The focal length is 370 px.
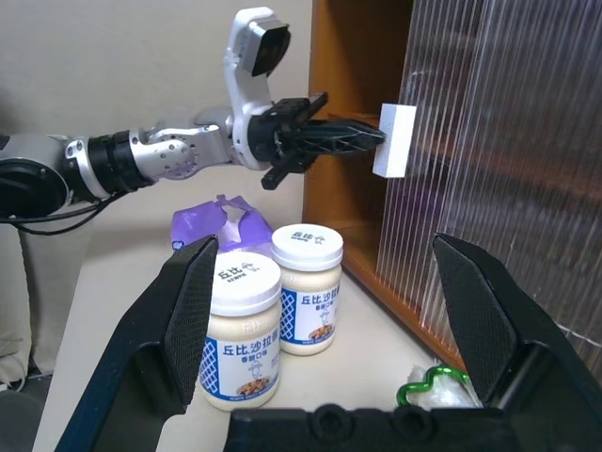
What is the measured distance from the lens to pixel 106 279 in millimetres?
363

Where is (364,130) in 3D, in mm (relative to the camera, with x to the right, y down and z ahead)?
(53, -72, 284)

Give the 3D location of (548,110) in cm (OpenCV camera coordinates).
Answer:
(12.9, -5.8, 18.7)

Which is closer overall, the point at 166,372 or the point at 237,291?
the point at 166,372

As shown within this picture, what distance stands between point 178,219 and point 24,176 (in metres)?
0.133

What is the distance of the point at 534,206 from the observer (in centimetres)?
19.9

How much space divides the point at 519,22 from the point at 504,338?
0.639 ft

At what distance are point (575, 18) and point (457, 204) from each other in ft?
0.369

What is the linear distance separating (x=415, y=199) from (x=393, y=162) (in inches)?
1.28

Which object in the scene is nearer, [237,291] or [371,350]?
[237,291]

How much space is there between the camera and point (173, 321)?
0.072m

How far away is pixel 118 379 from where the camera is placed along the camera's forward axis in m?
0.061

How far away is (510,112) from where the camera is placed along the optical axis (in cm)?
20.4

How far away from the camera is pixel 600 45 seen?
16.5 centimetres

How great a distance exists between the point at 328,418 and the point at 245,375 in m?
0.173

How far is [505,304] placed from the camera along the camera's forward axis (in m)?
0.073

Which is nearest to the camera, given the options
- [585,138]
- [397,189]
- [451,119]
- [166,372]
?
[166,372]

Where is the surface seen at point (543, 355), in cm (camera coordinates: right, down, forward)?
(4.4, 2.3, 6.5)

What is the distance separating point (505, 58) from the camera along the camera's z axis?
0.664ft

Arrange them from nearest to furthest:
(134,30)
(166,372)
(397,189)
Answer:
(166,372) < (397,189) < (134,30)

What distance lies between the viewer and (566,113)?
0.591 ft

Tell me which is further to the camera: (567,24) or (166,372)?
(567,24)

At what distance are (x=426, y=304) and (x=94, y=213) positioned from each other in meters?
0.327
